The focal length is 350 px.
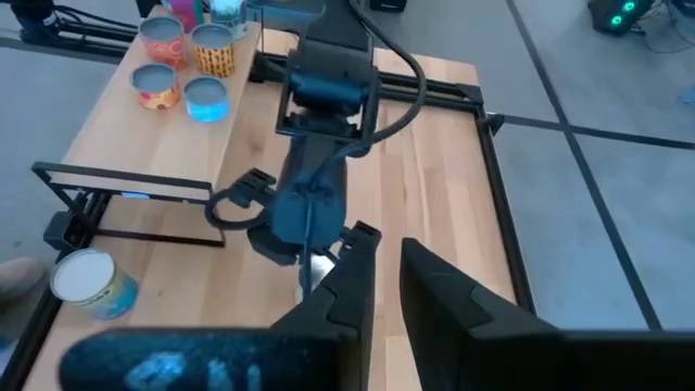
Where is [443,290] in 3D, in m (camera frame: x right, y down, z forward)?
(0.019, 0.019, 0.069)

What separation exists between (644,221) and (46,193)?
9.755 feet

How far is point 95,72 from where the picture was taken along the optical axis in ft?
5.994

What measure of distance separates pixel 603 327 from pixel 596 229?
0.538 meters

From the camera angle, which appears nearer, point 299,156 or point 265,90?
point 299,156

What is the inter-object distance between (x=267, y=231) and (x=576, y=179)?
221.7cm

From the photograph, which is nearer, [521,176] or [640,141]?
[521,176]

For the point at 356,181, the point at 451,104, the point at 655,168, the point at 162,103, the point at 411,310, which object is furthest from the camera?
the point at 655,168

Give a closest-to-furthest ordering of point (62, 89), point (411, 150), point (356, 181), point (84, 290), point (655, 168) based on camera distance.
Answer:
point (84, 290)
point (356, 181)
point (411, 150)
point (62, 89)
point (655, 168)

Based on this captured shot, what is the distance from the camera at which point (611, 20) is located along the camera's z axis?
9.659 ft

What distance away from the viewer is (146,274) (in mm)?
540

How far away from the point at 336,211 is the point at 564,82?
2899mm

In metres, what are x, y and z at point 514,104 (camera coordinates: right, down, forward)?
(1.105, -0.587, 2.300)

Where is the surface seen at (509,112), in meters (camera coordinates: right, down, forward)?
(1.053, -0.525, 2.250)

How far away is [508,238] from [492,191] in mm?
112

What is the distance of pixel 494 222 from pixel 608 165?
77.86 inches

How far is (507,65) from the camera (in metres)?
2.529

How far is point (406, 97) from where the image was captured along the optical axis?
2.770 ft

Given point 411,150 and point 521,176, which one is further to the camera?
point 521,176

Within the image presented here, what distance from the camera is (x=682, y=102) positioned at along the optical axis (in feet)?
8.789

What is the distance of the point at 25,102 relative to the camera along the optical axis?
64.81 inches

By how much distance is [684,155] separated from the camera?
2346mm

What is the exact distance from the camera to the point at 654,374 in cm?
3.4
